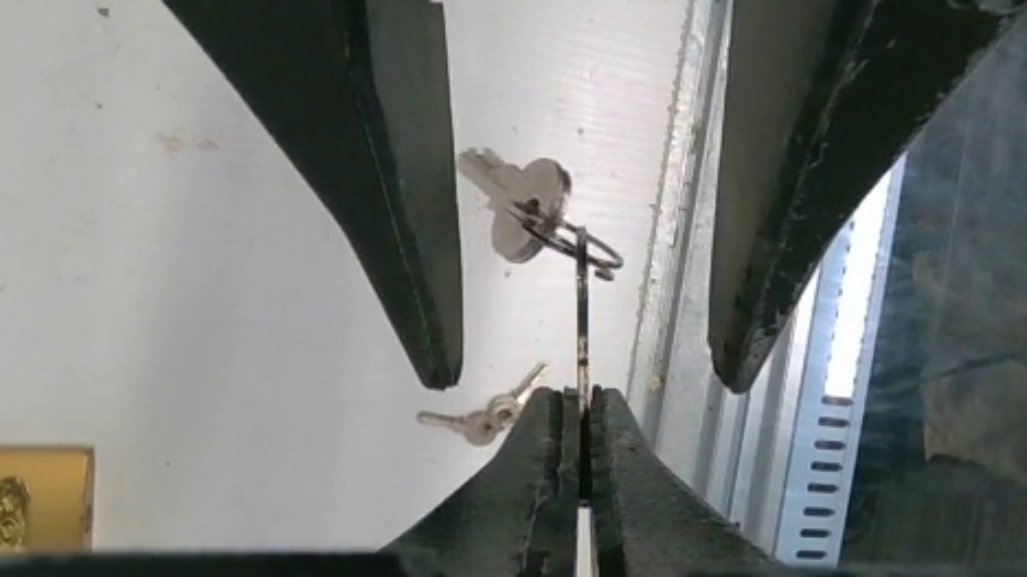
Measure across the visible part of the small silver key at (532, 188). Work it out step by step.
Actual size ~ 1.6 cm
Endpoints: (490, 208), (566, 174)
Apparent size = sqrt((566 - 490)**2 + (208 - 174)**2) = 83 px
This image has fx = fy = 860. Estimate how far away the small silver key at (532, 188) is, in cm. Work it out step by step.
Distance from the camera = focal length * actual size / apparent size = 860 * 1.6 / 83 = 16.6 cm
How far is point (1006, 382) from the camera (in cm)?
45.9
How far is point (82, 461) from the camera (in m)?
0.320
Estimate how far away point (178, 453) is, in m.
0.339
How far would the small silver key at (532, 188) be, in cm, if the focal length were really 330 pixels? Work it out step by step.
Distance from the camera = focal length * actual size / apparent size = 330 * 1.6 / 83 = 6.4 cm
